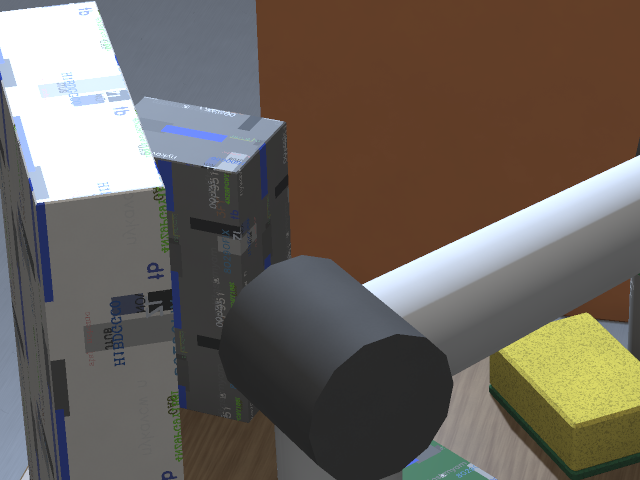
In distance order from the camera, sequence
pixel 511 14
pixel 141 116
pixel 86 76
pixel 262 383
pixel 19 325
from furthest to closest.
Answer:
1. pixel 511 14
2. pixel 141 116
3. pixel 19 325
4. pixel 86 76
5. pixel 262 383

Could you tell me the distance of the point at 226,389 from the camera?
1501 millimetres

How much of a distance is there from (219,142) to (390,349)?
0.51 meters

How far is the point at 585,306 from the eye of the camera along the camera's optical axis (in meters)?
2.88

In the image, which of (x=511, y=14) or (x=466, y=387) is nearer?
(x=466, y=387)

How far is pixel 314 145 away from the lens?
285.4 centimetres

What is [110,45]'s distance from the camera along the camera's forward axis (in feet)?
4.17

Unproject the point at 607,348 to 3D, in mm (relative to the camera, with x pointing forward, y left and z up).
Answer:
(1496, -167, -63)

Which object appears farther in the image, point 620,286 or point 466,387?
point 620,286

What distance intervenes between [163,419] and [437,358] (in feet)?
0.86

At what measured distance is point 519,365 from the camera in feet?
4.87

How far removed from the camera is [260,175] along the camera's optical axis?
57.27 inches

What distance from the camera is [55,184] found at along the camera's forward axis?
1148 millimetres

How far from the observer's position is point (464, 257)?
1056 millimetres

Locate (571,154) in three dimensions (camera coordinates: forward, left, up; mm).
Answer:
(2784, -272, 93)

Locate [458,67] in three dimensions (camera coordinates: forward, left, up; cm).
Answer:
(276.4, -14.9, 18.5)

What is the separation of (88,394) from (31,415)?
0.18 meters

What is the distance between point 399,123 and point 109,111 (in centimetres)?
161.8

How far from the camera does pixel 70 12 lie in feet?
4.28

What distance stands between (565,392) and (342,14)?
135.3 cm

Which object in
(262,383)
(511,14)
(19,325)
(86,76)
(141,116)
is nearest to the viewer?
(262,383)

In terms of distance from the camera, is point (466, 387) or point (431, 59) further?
point (431, 59)

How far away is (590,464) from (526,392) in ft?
0.20
